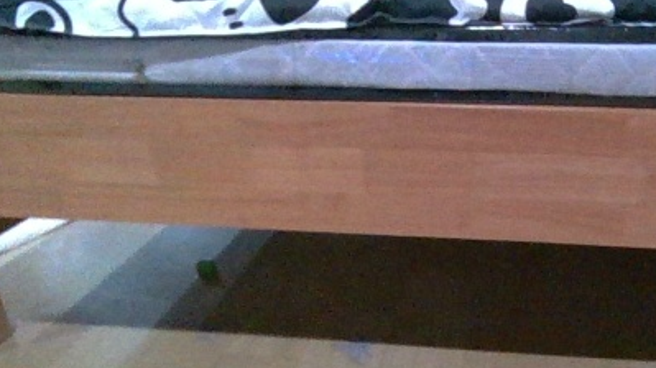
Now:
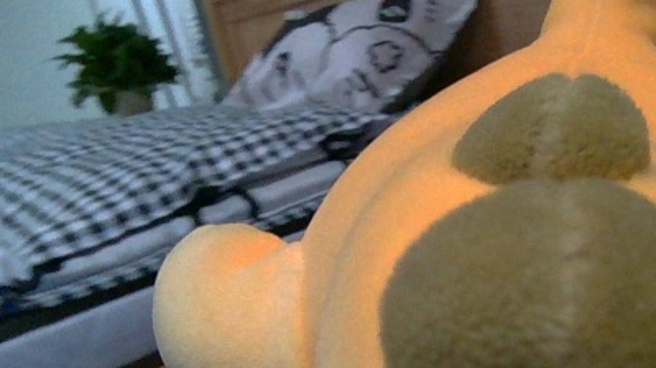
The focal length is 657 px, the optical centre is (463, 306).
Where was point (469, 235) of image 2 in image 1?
out of view
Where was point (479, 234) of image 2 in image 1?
out of view
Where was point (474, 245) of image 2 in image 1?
out of view
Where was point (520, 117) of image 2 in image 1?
moved
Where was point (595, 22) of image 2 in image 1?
out of view
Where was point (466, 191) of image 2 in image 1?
out of view
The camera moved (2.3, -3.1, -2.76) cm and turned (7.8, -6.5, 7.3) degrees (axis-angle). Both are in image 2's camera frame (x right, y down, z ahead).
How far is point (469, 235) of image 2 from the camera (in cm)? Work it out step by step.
Same point in image 1: out of view, so can't triangulate
Depth by eye ~ 6.4 cm
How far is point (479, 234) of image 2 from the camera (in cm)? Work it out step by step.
Same point in image 1: out of view, so can't triangulate
Depth by eye ~ 6.4 cm
